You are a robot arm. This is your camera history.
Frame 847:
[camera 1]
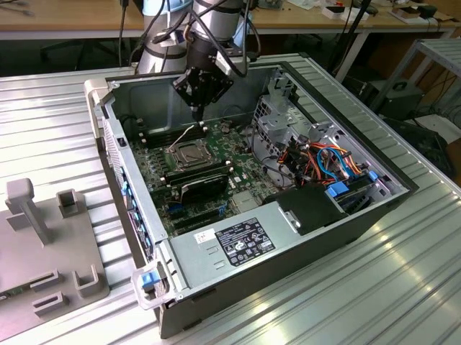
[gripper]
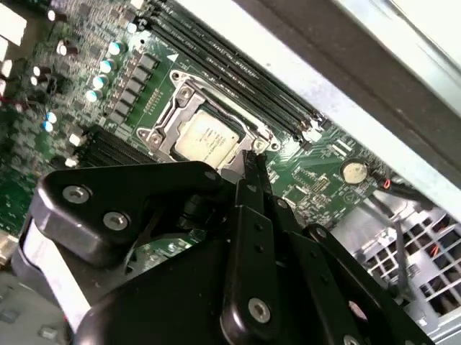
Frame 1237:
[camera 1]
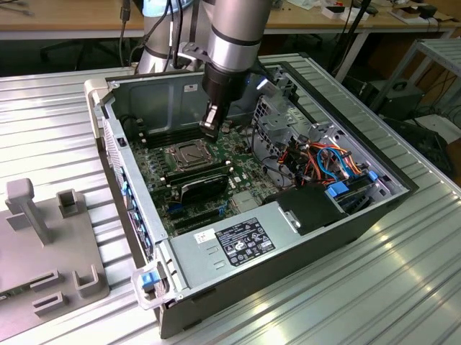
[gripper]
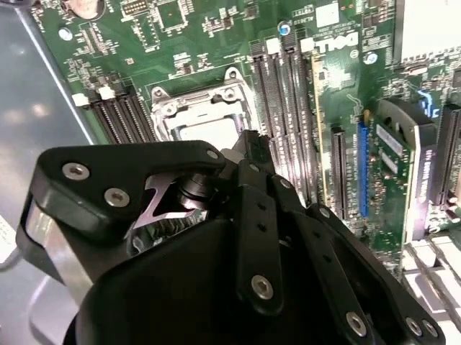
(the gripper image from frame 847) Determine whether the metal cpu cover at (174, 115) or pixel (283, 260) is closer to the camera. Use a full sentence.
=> Comparing how far the metal cpu cover at (174, 115) and pixel (283, 260) are from the camera, the nearer is pixel (283, 260).
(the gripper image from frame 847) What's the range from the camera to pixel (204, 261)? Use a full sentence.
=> The distance from the camera to pixel (204, 261) comes out to 7.6 centimeters.
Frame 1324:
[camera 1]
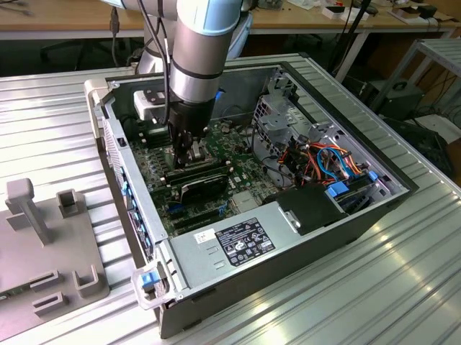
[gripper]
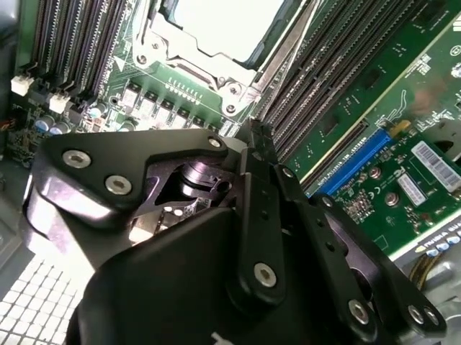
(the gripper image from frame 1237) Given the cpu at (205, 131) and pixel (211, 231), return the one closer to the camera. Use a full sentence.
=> Between the cpu at (205, 131) and pixel (211, 231), the one that comes first in depth is pixel (211, 231).
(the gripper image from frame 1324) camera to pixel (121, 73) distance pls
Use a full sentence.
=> Seen from the camera, pixel (121, 73) lies at a depth of 16.0 centimeters.
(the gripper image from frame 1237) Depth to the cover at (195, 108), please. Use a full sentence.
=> The cover at (195, 108) appears at a camera distance of 20.8 centimeters.
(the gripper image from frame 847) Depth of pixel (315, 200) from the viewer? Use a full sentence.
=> Along the camera's viewing axis, pixel (315, 200) is 20.5 centimeters out.
